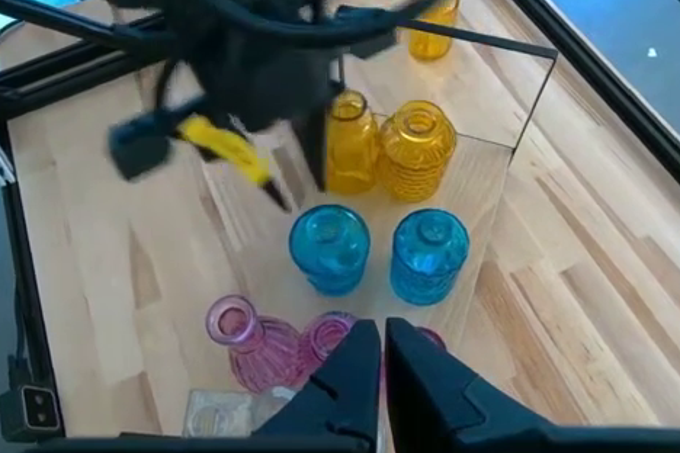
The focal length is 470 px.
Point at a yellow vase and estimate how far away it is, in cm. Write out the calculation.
Location: (419, 132)
Opposite edges: (383, 149), (453, 152)
Size in pixels = √((453 − 383)² + (152 − 149)²) = 70 px
Real size ≈ 6.5 cm
Depth = focal length × real size ÷ size in pixels = 470 × 6.5 ÷ 70 = 43.6 cm
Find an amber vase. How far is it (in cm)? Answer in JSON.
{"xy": [429, 45], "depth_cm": 61.9}
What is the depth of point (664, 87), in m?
1.625
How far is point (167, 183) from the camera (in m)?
0.593
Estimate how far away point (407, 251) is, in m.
0.388
